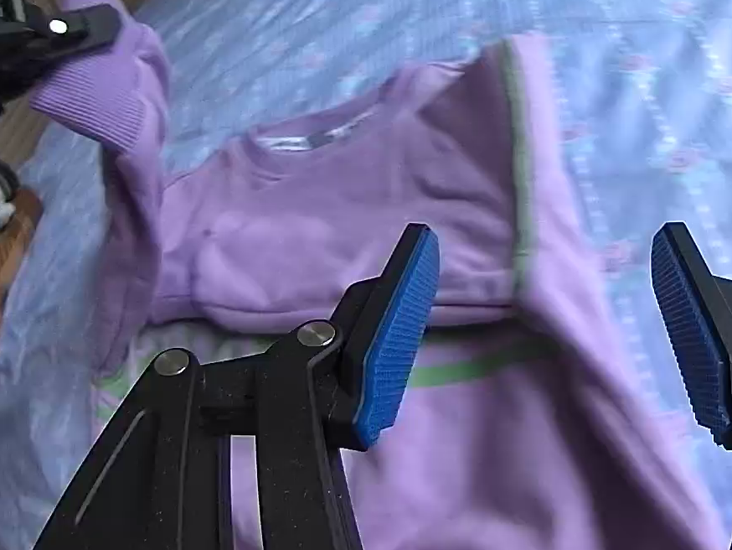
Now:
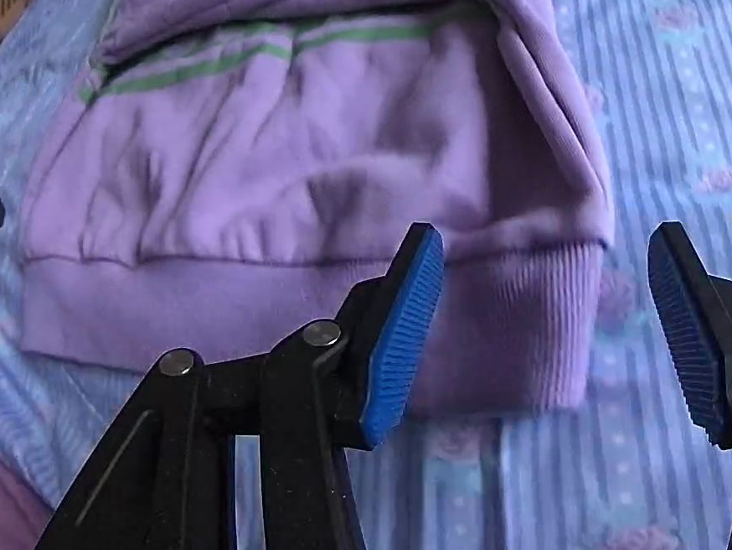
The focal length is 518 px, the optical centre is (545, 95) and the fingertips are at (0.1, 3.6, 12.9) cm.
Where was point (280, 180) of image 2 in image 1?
[388, 545]
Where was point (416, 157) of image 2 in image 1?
[526, 527]
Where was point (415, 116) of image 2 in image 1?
[509, 482]
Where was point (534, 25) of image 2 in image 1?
[611, 376]
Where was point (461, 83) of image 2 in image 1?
[550, 451]
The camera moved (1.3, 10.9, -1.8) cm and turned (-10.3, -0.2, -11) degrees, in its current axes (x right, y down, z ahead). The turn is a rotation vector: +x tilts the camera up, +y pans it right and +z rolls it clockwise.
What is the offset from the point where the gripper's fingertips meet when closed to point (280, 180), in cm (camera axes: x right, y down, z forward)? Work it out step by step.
Same point in image 1: (388, 545)
Lens distortion: too large to triangulate
Estimated depth ≈ 19.5 cm
Right of the camera ≈ -11.1 cm
Down from the camera ≈ 3.6 cm
Offset = (right, down, depth) - fingertips = (-11.1, 3.6, 19.5) - (0.1, 3.6, 12.9) = (-11.2, 0.0, 6.6) cm
Between the fingers? no
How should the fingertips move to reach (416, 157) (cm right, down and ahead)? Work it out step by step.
Same point in image 1: (526, 527)
Lens distortion: too large to triangulate
Estimated depth ≈ 19.0 cm
Right of the camera ≈ -4.9 cm
Down from the camera ≈ 2.3 cm
Offset = (right, down, depth) - fingertips = (-4.9, 2.3, 19.0) - (0.1, 3.6, 12.9) = (-5.0, -1.3, 6.1) cm
Between the fingers? no
